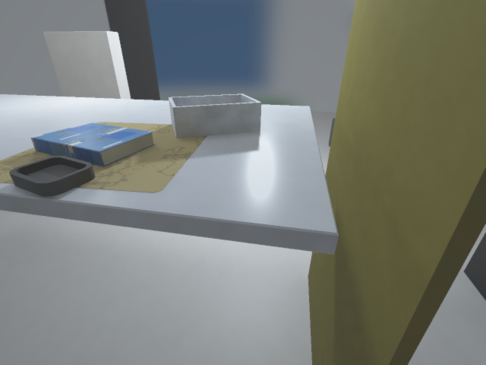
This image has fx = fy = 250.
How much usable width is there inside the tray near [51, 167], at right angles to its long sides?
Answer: About 2.3 in.
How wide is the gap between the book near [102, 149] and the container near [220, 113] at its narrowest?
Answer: About 2.0 in.
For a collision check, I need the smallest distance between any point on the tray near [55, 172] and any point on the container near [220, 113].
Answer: About 7.7 in.
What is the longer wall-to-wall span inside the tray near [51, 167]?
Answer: About 3.2 in.
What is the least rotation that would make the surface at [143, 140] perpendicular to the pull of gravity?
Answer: About 90°.
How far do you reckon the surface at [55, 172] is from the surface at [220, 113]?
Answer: About 12.4 in.
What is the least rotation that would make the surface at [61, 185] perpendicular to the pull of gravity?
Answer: About 90°.
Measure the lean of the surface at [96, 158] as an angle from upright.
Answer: About 0°.
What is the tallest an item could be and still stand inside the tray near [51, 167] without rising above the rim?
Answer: About 0.5 in.
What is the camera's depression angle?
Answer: About 27°.
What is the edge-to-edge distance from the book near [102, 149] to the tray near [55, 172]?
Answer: About 0.9 in.
